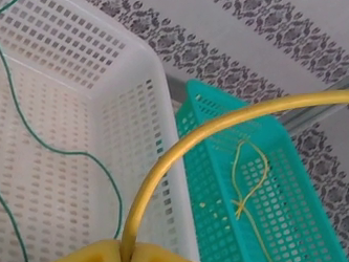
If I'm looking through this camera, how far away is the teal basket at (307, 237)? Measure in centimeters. The depth is 65.2 centimeters.
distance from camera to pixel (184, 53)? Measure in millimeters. It's about 703 millimeters away.
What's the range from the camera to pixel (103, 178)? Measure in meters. The depth is 0.474 meters.
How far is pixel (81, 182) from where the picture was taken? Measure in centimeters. 45.7 centimeters, roughly.
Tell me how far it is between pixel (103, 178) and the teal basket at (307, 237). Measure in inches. 13.7 inches
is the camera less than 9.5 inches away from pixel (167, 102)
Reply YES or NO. NO
